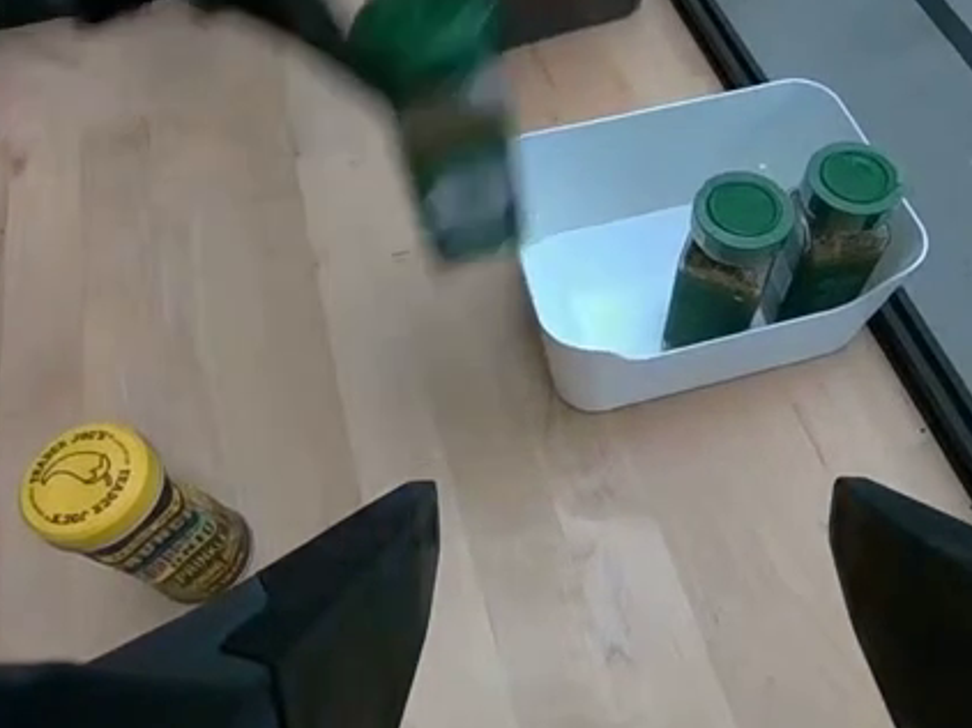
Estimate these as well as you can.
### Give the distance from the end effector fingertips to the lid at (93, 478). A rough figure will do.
about 10 inches

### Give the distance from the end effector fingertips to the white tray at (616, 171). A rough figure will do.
about 14 inches

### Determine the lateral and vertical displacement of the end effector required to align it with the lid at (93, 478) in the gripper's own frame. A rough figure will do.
left by 7 inches, down by 3 inches

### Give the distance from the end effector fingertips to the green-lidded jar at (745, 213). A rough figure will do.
about 10 inches

